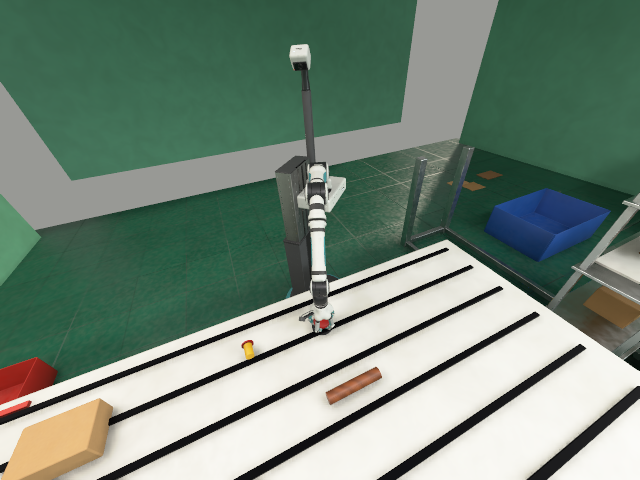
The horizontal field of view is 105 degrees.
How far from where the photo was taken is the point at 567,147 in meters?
4.056

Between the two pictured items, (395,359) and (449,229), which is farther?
(449,229)

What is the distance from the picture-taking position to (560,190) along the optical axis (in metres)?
3.767

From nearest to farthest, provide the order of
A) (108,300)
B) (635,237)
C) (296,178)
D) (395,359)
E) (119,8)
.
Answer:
1. (395,359)
2. (296,178)
3. (635,237)
4. (108,300)
5. (119,8)

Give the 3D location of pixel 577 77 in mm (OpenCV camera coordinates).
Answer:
(3919, -2473, 3721)

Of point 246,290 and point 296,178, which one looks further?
point 246,290

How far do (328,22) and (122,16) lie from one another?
3.995 meters

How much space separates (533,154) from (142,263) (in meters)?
6.547

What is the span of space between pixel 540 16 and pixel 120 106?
25.073 ft

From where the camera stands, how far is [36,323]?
231.8 centimetres

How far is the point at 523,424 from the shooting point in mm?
823

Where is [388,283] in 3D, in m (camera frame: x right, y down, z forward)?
(0.377, 0.240, 1.347)

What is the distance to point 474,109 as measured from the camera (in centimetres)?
526.5

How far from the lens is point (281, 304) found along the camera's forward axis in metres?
1.274

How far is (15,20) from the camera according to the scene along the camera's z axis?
387.6 cm

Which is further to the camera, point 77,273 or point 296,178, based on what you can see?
point 77,273

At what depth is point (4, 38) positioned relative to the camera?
12.877 ft

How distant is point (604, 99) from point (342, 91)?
4.970 metres

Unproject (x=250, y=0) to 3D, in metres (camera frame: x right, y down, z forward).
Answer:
(-1.374, -4.734, 4.833)

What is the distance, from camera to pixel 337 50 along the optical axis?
5.917 metres

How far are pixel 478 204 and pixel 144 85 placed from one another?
255.67 inches

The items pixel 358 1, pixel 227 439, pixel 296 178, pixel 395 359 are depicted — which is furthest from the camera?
pixel 358 1

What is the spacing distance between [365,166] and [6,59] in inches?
250.19
